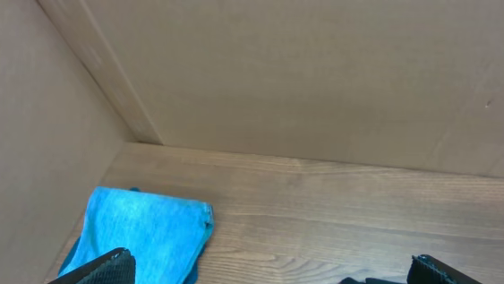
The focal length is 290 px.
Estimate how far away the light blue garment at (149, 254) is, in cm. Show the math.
Actual size ≈ 21.6 cm
Opposite edges: (83, 228), (189, 271)
Size in the image = sqrt((189 - 83)^2 + (271 - 228)^2) = 114 px
Depth = focal length * actual size / size in the image = 290 * 21.6 / 114 = 54.9 cm
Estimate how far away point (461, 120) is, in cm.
56.1
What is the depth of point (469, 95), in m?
0.513
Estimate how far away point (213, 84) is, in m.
0.586
